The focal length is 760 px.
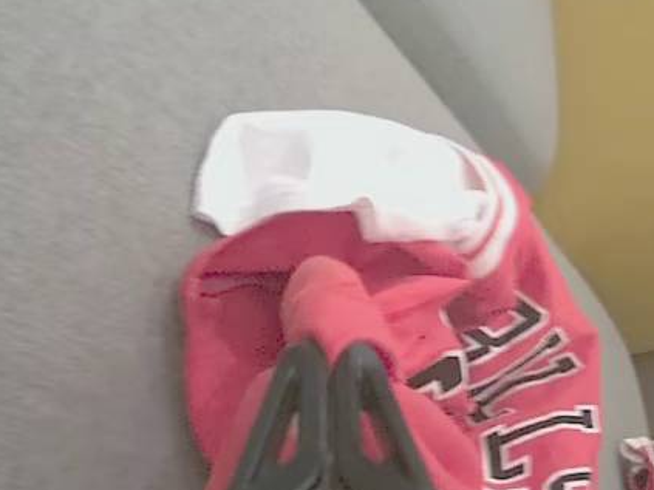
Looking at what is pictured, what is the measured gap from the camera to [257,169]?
30.7cm

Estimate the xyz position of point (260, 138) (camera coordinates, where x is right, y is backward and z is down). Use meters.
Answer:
(-0.027, -0.311, -0.043)

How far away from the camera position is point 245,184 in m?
0.31

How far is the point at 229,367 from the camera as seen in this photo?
0.831 feet

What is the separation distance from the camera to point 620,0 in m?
1.10

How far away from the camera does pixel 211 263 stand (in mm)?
265

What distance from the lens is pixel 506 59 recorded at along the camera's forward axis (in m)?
0.83

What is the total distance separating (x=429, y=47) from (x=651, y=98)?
0.40 meters

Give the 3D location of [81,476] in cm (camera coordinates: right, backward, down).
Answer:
(-7.5, -22.4, 7.1)

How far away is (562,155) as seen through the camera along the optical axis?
1.01 meters

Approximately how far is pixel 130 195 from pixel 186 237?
0.03 metres

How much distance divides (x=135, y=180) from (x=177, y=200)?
0.02 meters

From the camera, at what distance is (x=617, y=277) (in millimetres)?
946

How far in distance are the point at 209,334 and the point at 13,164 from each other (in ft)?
0.28

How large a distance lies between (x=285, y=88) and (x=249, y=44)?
0.03 metres

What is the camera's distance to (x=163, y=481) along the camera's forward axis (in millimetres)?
248

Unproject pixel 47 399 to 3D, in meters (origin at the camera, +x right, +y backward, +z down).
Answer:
(-0.084, -0.222, 0.046)

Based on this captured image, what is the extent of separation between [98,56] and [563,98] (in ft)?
2.93
